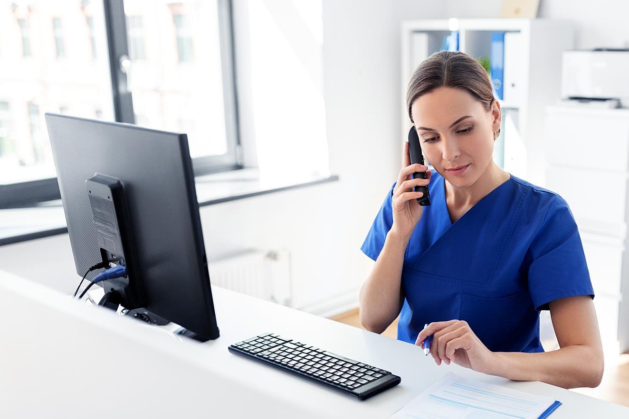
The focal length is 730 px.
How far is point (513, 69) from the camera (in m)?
3.66
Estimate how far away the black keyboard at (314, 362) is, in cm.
127.0
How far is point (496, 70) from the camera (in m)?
3.73
